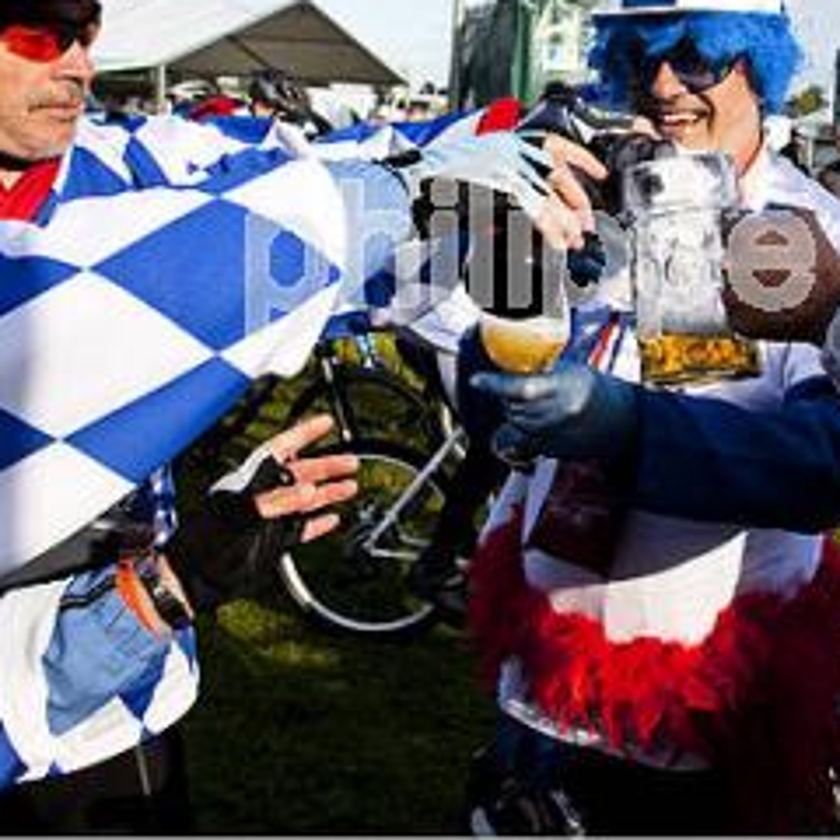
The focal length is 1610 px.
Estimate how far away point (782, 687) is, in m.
1.63
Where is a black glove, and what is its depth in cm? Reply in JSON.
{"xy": [232, 537], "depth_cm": 150.2}
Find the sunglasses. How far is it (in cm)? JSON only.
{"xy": [40, 36], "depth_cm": 164.9}
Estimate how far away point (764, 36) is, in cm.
183.7
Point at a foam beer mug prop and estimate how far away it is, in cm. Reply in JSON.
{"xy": [684, 271], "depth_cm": 133.0}
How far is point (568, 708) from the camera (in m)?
1.60
